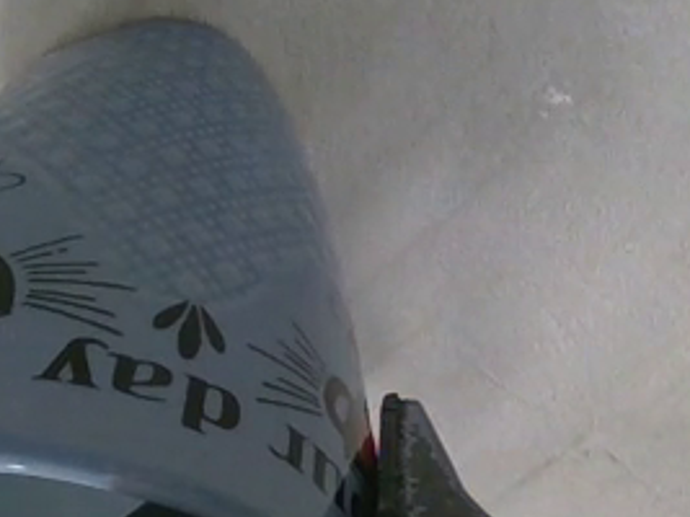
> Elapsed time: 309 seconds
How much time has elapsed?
309 seconds
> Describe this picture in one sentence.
A pale mug or cup with dark upside-down lettering and decorations sits on a plain beige surface, with a dark gripper finger at the bottom edge.
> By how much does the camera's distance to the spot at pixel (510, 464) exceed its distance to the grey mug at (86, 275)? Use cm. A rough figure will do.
12
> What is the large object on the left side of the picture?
A pale mug or cup with dark lettering
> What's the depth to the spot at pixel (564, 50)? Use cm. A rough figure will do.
16
